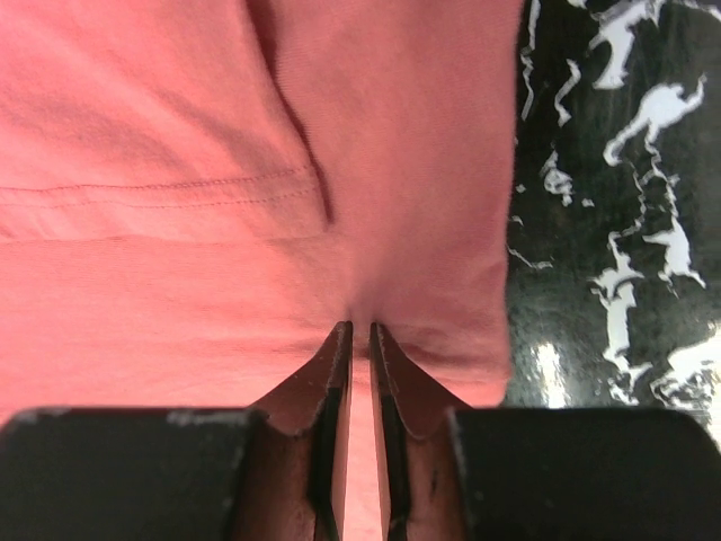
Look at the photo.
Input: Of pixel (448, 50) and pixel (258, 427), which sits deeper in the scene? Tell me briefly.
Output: Pixel (448, 50) sits farther back.
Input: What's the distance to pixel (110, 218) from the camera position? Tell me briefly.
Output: Estimated at 14.1 centimetres.
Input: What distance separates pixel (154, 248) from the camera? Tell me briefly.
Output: Close to 14.8 centimetres.
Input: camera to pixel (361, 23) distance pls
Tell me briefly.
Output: Somewhere near 9.9 centimetres.
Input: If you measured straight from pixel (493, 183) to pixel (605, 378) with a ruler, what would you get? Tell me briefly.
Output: Around 7.9 centimetres, point to point.
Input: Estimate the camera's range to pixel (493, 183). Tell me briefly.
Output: Maybe 11.6 centimetres.
